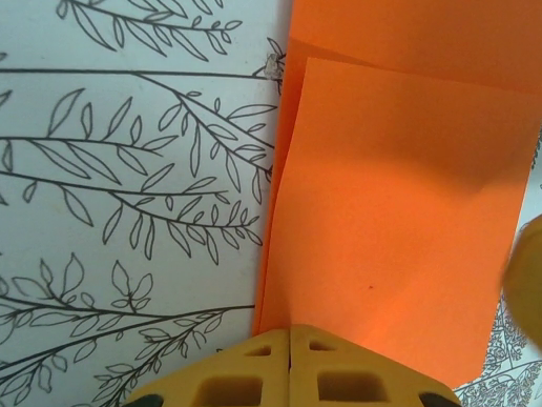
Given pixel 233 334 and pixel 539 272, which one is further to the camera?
pixel 233 334

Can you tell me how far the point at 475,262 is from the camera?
0.413 ft

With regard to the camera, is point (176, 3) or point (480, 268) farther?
point (480, 268)

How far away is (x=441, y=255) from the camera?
11.6cm

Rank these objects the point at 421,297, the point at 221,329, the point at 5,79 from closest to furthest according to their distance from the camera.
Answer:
the point at 5,79 → the point at 221,329 → the point at 421,297

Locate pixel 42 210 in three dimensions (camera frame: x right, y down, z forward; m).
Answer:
(-0.035, 0.001, 0.063)

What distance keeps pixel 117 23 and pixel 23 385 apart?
6.0cm

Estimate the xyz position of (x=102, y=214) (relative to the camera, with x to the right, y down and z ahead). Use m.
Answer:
(-0.027, 0.002, 0.068)

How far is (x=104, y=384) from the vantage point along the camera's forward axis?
0.248 feet

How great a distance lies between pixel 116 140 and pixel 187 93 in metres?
0.014

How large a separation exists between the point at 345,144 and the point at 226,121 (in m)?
0.027

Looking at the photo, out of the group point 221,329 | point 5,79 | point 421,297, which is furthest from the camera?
point 421,297

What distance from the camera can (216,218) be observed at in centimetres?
7.8

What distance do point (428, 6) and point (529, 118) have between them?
0.056 meters

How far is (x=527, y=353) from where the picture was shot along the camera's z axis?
164 millimetres

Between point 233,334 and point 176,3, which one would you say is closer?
point 176,3

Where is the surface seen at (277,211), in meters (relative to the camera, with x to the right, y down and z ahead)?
(0.001, 0.002, 0.084)

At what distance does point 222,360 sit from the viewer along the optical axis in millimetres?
76

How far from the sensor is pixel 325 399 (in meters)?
0.072

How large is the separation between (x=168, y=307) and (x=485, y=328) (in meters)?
0.113

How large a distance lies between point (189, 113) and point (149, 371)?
1.93 inches

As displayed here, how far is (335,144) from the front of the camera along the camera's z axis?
3.40 inches

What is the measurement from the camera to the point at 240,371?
72 mm
